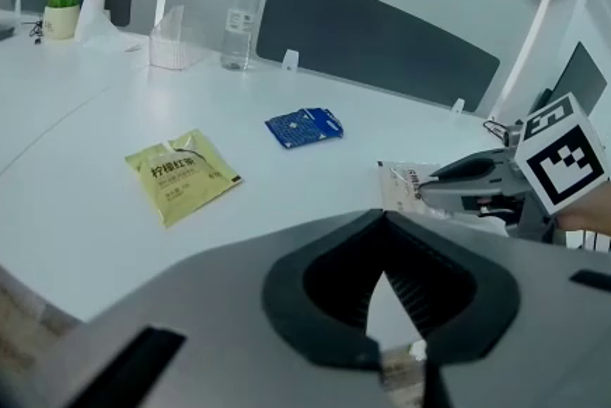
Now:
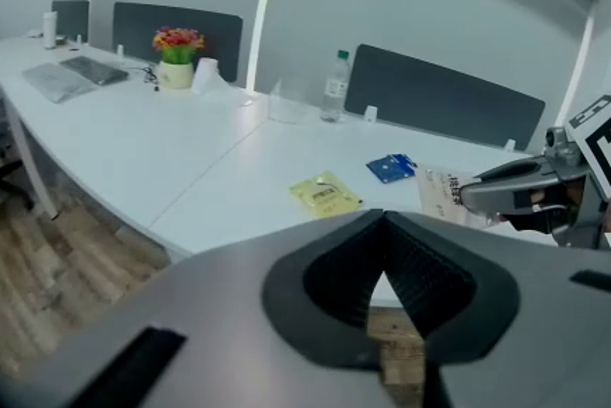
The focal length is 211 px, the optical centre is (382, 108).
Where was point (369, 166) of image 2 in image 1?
[269, 124]
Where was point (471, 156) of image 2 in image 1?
[411, 113]
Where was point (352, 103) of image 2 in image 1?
[267, 46]
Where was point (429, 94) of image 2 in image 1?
[366, 37]
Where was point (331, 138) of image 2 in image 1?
[229, 89]
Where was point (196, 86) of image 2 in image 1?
[78, 32]
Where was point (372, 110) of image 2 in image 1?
[292, 55]
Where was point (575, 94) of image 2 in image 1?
[527, 60]
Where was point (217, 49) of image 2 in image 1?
out of view
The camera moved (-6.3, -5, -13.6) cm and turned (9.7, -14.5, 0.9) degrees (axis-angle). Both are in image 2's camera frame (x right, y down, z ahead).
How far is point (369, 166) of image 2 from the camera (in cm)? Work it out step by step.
Same point in image 1: (269, 124)
Lens distortion: too large to triangulate
Depth ≈ 45.9 cm
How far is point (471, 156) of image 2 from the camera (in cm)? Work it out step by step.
Same point in image 1: (411, 113)
Lens distortion: small
With the camera's turn undone = (411, 113) rotated by (-9.7, 14.5, -0.9) degrees = (470, 150)
Disparity in y = 150 - 156 = -6 px, too small to triangulate
Depth ≈ 66.7 cm
